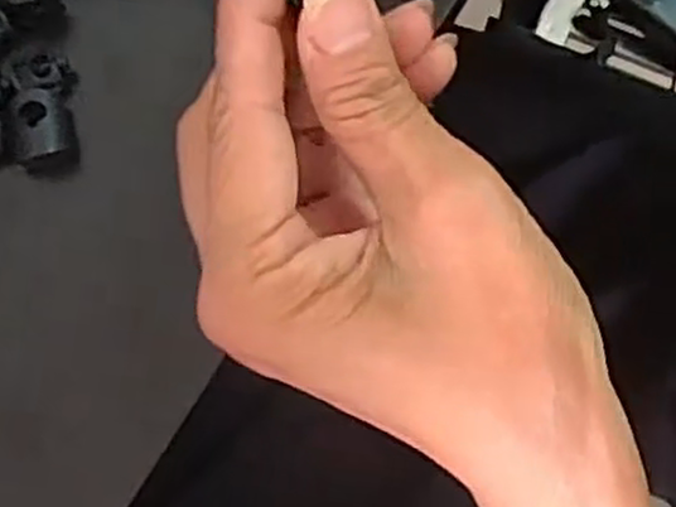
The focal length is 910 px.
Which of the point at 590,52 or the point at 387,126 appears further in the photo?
the point at 590,52

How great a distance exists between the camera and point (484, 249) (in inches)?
7.15

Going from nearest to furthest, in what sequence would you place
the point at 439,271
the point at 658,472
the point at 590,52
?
1. the point at 439,271
2. the point at 658,472
3. the point at 590,52

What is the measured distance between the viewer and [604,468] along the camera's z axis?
19.1 centimetres

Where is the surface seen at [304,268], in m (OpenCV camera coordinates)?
(-0.007, 0.003, 0.186)

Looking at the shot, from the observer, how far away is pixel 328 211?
224mm

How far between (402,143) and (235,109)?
3.5 cm

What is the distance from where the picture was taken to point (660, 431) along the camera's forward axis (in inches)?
13.60

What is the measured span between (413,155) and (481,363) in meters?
0.044

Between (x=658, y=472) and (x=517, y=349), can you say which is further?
(x=658, y=472)

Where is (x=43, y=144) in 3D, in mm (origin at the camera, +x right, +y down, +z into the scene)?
(-79, -29, 245)

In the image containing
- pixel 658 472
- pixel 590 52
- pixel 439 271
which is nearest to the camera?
pixel 439 271

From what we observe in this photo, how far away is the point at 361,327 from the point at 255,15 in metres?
0.069

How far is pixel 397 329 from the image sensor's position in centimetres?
18.3

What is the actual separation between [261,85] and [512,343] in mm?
74

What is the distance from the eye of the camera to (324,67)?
195 mm

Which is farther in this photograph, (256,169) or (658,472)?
(658,472)

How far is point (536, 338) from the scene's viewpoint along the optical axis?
183mm

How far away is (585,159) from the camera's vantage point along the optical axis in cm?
47.0

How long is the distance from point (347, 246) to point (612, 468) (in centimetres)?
7.3

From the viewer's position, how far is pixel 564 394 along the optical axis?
0.611ft

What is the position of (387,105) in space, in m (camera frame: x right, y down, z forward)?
(0.011, -0.031, 0.193)
